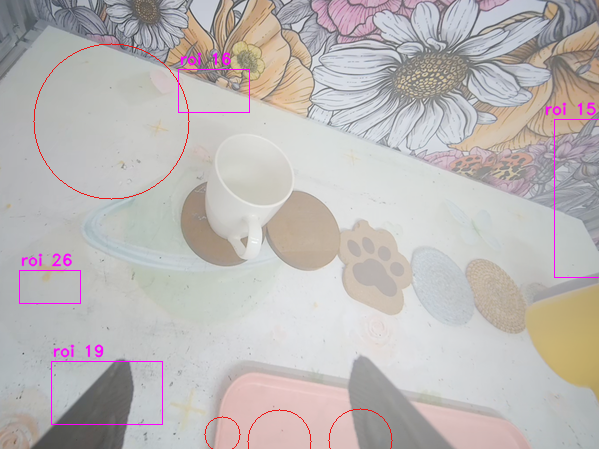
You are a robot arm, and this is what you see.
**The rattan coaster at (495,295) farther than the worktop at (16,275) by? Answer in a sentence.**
Behind the worktop at (16,275), at a greater camera distance, sits the rattan coaster at (495,295), by 29.1 centimetres.

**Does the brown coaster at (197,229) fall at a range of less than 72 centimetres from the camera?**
yes

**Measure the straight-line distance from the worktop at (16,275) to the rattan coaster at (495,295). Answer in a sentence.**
The Euclidean distance from the worktop at (16,275) to the rattan coaster at (495,295) measures 64.0 centimetres.

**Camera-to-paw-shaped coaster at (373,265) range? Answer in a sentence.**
The range from the camera to the paw-shaped coaster at (373,265) is 44.2 centimetres.

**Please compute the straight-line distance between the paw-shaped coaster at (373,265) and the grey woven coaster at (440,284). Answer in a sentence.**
Measured point to point, the paw-shaped coaster at (373,265) and the grey woven coaster at (440,284) are 11.2 centimetres apart.

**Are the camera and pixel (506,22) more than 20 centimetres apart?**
yes

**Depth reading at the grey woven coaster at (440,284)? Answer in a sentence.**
Seen from the camera, the grey woven coaster at (440,284) lies at a depth of 48.3 centimetres.

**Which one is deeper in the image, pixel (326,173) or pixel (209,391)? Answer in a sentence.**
Between pixel (326,173) and pixel (209,391), the one that lies farther from the camera is pixel (326,173).

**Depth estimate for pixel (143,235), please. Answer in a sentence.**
The depth of pixel (143,235) is 31.2 centimetres.

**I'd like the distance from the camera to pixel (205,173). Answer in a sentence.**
The camera is separated from pixel (205,173) by 38.6 centimetres.

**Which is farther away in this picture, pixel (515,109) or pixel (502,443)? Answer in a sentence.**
Given pixel (515,109) and pixel (502,443), the farther one from the lens is pixel (515,109).

